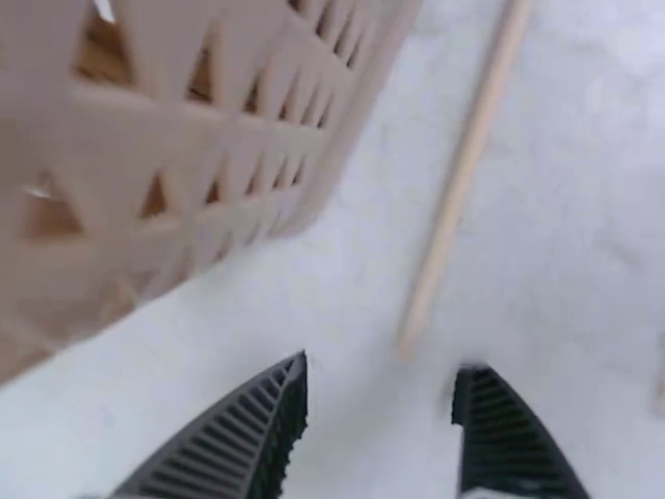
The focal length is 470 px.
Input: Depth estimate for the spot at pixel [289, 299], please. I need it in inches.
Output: About 5.8 in
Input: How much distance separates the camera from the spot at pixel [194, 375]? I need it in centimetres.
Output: About 16.2 cm
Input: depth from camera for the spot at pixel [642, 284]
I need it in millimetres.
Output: About 132 mm
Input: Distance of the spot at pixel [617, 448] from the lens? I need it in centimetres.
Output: About 15.5 cm
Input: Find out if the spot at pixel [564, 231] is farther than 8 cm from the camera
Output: Yes
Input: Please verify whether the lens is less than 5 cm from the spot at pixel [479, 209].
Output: No
